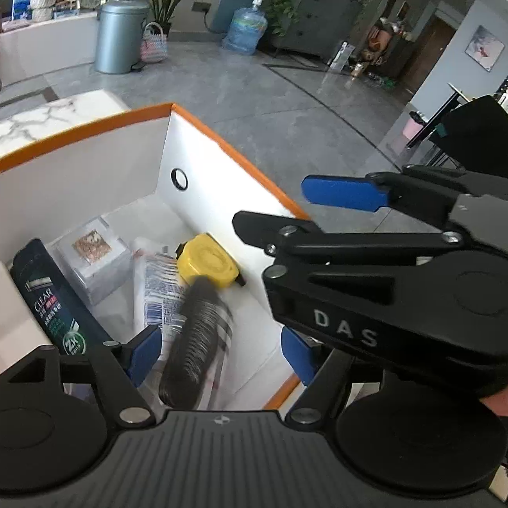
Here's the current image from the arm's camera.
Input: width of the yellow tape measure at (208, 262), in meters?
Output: 0.049 m
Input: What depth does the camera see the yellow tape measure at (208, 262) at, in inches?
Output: 9.6 in
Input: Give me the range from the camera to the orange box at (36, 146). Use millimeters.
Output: 156 mm
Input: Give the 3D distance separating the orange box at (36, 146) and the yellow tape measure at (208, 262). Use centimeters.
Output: 16.3 cm
